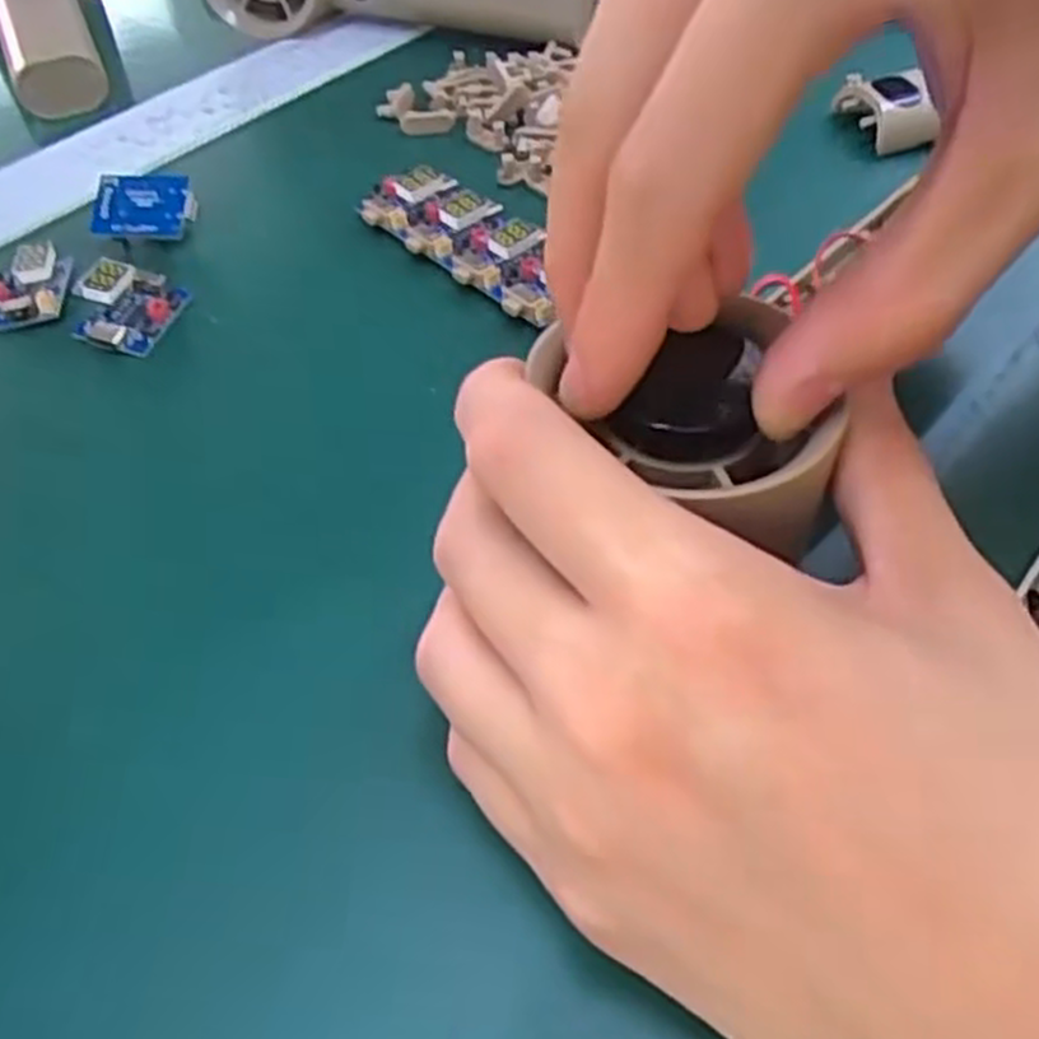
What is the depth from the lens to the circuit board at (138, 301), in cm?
28.0
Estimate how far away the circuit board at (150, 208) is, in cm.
30.8
